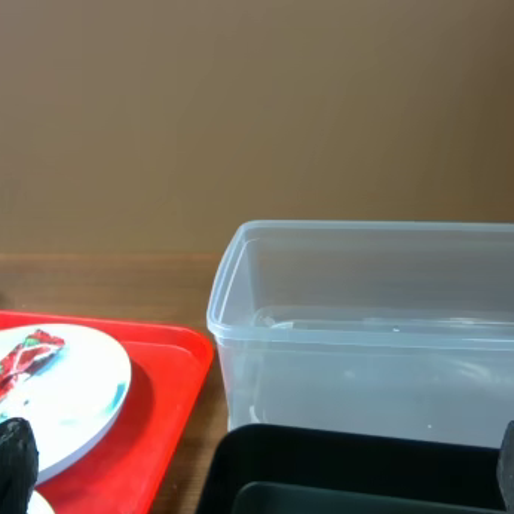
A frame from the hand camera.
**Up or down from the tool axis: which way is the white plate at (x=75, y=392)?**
Down

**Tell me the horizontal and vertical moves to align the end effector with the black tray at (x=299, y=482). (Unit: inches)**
Right 0.8 inches, down 7.1 inches

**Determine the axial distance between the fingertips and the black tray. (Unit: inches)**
5.8 inches

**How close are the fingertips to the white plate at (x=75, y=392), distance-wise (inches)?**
12.5 inches

